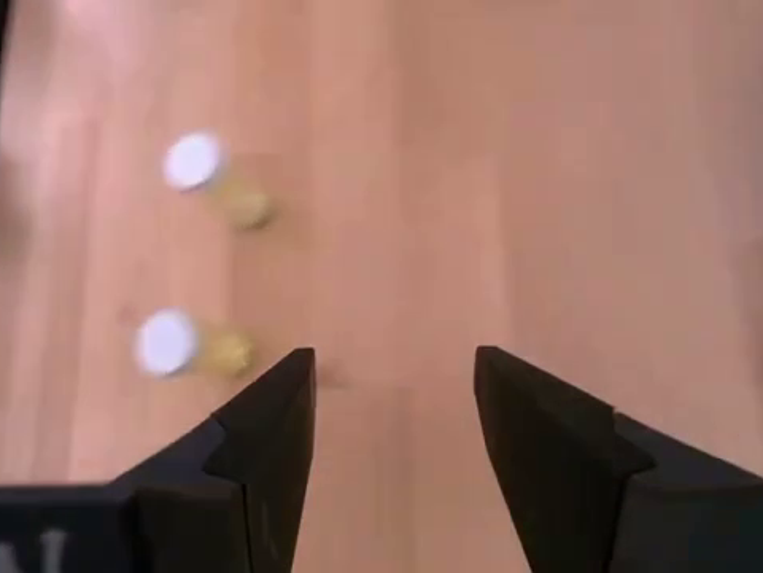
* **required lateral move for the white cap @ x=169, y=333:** Left
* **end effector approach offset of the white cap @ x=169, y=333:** 9 cm
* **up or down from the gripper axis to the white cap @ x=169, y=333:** Down
